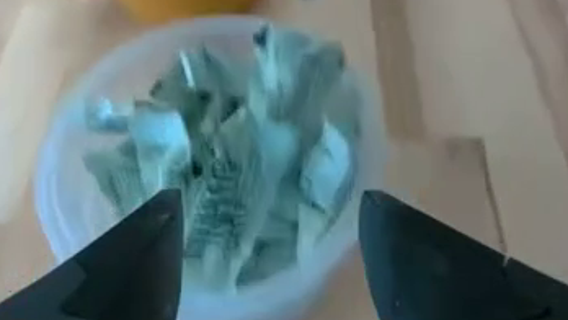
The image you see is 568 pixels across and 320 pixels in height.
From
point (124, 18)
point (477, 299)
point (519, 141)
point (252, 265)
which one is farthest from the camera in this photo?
point (124, 18)

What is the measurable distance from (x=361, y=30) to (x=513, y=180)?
0.110 m

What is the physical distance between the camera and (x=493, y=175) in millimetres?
245

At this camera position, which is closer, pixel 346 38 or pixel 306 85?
pixel 306 85

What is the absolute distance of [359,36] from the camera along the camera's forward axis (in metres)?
0.291

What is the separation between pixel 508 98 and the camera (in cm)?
26.5

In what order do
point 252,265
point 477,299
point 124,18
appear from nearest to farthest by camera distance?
point 477,299
point 252,265
point 124,18

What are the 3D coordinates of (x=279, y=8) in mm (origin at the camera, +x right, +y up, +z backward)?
(-3, 89, -306)

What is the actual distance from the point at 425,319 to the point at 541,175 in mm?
185

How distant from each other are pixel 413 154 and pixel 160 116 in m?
0.136

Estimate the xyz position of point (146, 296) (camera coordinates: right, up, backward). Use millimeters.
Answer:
(-19, -19, -74)

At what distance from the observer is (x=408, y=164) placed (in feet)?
0.819

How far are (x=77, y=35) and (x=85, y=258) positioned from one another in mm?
268

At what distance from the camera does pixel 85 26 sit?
308mm

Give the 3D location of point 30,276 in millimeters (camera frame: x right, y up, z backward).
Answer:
(-114, -52, -229)

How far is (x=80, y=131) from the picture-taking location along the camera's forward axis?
0.549ft

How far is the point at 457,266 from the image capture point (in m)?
0.076

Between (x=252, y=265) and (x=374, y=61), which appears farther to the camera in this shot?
(x=374, y=61)

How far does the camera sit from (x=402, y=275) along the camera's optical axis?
9.0cm

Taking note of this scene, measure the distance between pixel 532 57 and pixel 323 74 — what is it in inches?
6.28

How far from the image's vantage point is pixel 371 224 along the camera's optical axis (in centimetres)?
10.1

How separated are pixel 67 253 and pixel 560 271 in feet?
0.609
